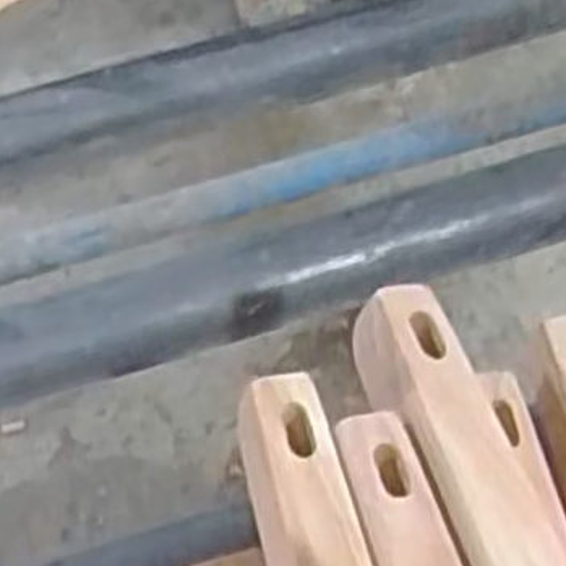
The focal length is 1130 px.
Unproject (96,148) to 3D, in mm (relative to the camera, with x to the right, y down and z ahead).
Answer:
(-114, -82, 690)

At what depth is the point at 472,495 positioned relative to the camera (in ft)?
1.447

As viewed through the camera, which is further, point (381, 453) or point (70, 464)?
point (70, 464)

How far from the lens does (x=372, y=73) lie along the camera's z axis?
0.708 metres

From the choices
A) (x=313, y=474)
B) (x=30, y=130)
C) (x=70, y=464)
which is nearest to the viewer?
(x=313, y=474)

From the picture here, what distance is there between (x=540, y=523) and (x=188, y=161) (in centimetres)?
35.2

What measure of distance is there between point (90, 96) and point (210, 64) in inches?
2.94

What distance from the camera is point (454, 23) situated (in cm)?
70.5

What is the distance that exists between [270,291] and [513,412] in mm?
180

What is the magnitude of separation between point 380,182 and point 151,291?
16.2 centimetres

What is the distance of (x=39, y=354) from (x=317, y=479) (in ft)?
0.751

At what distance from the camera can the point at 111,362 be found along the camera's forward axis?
63.2cm

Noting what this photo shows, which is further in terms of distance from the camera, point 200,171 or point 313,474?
point 200,171

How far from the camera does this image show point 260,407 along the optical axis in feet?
1.477

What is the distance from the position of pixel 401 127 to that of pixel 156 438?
2.361 ft

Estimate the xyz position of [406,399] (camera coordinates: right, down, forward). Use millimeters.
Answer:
(50, 48, 462)

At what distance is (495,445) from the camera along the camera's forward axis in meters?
0.444

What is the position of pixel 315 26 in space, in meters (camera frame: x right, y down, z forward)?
(0.019, -0.154, 0.690)

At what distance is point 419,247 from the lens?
63.8cm

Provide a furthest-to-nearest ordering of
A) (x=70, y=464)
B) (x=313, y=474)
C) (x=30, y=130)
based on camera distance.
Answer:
(x=70, y=464)
(x=30, y=130)
(x=313, y=474)

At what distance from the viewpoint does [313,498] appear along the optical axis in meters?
0.443

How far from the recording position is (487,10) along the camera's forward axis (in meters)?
0.701

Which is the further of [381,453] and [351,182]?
[351,182]
